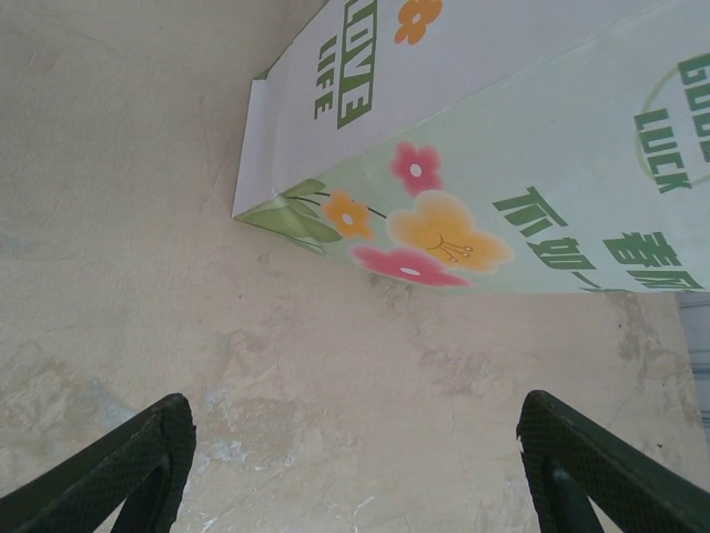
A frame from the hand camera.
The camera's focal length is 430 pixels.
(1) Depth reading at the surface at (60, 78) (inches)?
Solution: 9.6
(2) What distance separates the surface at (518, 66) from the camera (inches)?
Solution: 5.3
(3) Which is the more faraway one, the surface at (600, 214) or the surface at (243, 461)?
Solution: surface at (243, 461)
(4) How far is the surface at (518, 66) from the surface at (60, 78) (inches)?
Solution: 9.7
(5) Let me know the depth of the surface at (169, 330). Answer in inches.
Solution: 9.8
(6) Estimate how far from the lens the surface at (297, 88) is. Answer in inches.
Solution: 9.7
